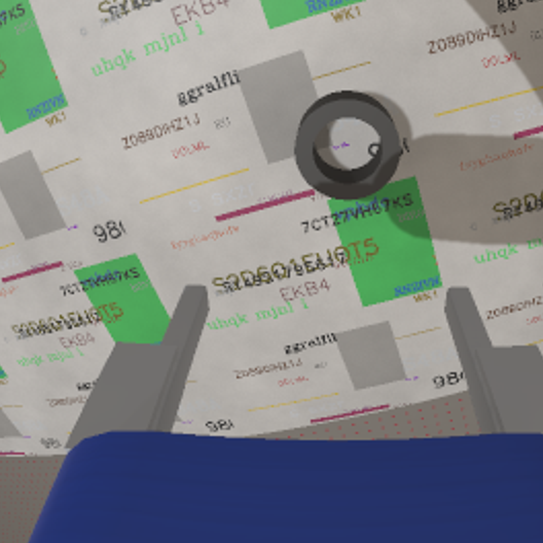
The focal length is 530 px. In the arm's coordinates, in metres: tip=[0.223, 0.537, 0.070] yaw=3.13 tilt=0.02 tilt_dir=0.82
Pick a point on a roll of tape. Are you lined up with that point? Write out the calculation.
Roll of tape: at (346, 177)
Spot straight below the gripper: (330, 188)
Error right in the picture ≈ 0.008 m
Error up in the picture ≈ 0.002 m
Picture right, in the arm's axes = (cos(yaw), sin(yaw)) = (cos(3.13), sin(3.13)) = (-1.000, 0.012)
Picture up, in the arm's axes = (-sin(yaw), cos(yaw)) = (-0.012, -1.000)
Move = error right · picture right + error up · picture up = 0.008 · (-1.000, 0.012) + 0.002 · (-0.012, -1.000) = (-0.008, -0.002) m
New position = tip + move = (0.223, 0.537) + (-0.008, -0.002) = (0.215, 0.535) m
Length of the move = √((-0.008)² + (-0.002)²) = 0.008 m
Lined up (within 0.02 m)? 0.008 < 0.02, so yes
